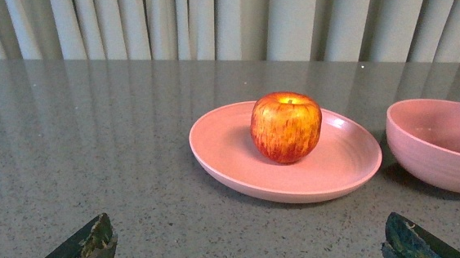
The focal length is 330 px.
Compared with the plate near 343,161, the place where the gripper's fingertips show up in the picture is lower.
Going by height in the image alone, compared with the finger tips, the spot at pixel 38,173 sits higher.
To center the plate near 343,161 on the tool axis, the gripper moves 123 millimeters to the right and 106 millimeters down.
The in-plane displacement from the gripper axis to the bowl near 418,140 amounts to 159 millimeters to the right and 57 millimeters down.
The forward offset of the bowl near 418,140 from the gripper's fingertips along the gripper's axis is 156 millimeters.
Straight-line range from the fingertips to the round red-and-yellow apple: 203 millimeters.
